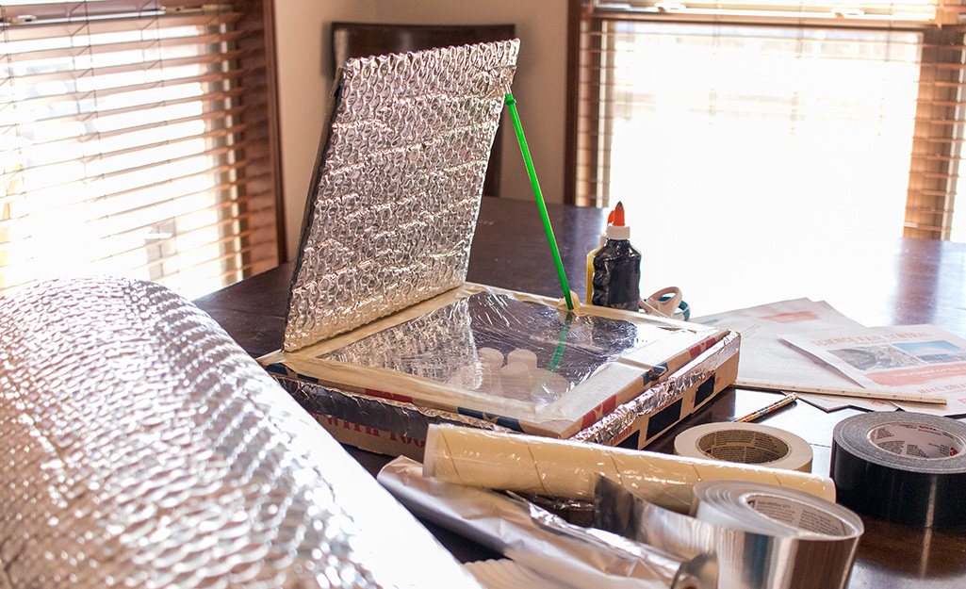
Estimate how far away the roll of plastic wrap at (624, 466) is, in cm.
69.8
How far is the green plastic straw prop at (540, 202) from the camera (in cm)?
119.2
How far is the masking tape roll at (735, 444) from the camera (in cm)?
85.4
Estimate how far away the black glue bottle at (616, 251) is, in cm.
120.2
